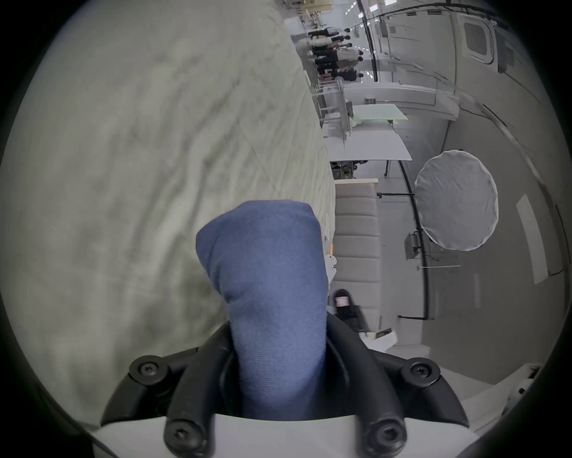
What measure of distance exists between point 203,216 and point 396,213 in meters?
9.315

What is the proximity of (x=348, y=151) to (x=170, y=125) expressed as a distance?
3.241 meters

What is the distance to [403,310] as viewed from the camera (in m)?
5.432

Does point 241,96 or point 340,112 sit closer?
point 241,96

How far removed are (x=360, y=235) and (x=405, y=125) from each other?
23.843 feet

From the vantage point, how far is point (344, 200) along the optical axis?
1254mm

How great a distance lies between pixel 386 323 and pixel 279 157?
304.43 inches

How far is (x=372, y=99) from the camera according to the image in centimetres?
402.8

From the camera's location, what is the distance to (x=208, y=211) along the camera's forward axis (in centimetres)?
21.3

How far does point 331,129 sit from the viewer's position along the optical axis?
3.446 m

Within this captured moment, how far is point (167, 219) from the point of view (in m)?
0.157

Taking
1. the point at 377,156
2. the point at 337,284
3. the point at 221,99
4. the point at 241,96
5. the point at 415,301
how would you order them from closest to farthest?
the point at 221,99 < the point at 241,96 < the point at 337,284 < the point at 377,156 < the point at 415,301

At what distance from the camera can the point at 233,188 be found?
0.259 m

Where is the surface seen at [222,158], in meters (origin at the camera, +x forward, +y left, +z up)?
(0.229, 0.096, 0.106)

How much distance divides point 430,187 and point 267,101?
4.850ft

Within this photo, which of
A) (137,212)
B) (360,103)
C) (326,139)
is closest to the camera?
(137,212)

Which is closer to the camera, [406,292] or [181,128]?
[181,128]

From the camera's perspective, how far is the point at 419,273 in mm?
5727

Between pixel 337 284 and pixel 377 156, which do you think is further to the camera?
pixel 377 156

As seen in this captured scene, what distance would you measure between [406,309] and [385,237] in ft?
11.230

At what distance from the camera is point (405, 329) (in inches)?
199.77

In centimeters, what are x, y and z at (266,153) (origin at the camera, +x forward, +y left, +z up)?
(35.1, 4.4, 16.9)

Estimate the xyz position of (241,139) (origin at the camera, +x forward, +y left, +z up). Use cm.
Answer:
(26.5, 7.9, 15.7)
